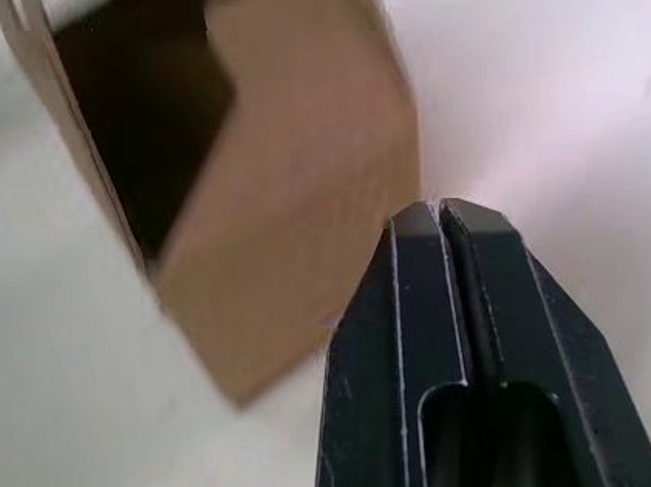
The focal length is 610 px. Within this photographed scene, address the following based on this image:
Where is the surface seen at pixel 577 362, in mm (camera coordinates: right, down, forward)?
(26, 12, 61)

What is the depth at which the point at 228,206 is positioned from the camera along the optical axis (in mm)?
121

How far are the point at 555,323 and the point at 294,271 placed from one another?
80 millimetres

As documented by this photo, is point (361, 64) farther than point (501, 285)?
Yes

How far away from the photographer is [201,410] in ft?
0.506

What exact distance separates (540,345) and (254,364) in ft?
0.333

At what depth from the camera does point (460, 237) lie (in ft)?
0.247

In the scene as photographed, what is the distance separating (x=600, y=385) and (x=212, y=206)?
82mm

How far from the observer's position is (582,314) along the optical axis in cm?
6.5

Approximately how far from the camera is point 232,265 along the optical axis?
12.7 centimetres

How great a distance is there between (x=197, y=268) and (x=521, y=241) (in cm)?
7.1

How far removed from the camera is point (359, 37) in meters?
0.128

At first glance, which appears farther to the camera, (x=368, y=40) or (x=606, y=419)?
(x=368, y=40)

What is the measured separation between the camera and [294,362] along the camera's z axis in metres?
0.160

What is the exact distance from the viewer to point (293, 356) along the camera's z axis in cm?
15.9

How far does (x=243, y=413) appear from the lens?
0.498 feet

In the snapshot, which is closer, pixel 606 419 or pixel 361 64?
pixel 606 419

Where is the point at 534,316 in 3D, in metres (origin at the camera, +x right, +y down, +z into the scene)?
(0.023, 0.008, 0.065)

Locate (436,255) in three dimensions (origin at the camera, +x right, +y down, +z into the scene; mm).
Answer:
(14, 1, 72)
